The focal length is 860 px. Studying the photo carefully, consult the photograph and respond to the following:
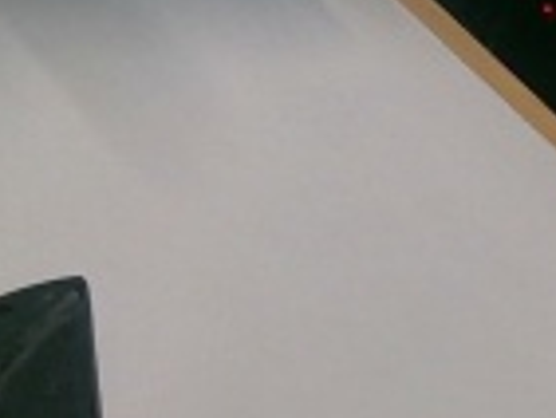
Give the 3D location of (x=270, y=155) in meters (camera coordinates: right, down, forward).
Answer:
(-0.002, -0.020, 0.326)

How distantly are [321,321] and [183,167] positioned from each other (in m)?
0.07

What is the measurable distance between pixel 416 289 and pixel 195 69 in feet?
0.41

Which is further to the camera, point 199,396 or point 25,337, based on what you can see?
point 199,396

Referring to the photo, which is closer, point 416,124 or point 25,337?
point 25,337

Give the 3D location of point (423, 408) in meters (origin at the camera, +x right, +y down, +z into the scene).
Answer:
(0.046, 0.062, 0.261)

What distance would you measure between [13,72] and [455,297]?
6.72 inches

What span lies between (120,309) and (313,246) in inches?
3.26

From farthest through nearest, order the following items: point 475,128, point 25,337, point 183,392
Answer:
1. point 475,128
2. point 183,392
3. point 25,337

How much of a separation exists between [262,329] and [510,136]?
23.7cm

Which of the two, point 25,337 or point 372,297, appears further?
point 372,297

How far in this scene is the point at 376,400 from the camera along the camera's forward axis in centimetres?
25.6

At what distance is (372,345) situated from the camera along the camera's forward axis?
273 mm

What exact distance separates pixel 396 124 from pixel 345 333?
0.15 m

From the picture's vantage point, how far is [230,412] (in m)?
0.23

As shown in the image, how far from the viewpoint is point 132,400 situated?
217 mm

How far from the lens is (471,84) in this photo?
0.47 metres

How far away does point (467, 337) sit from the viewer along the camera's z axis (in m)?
0.30

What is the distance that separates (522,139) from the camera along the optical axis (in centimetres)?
44.7

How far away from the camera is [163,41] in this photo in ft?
1.16

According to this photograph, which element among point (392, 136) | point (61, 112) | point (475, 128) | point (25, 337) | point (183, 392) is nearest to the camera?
point (25, 337)

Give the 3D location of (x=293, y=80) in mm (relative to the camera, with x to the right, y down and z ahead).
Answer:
(8, -55, 378)

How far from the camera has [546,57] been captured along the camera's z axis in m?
2.01
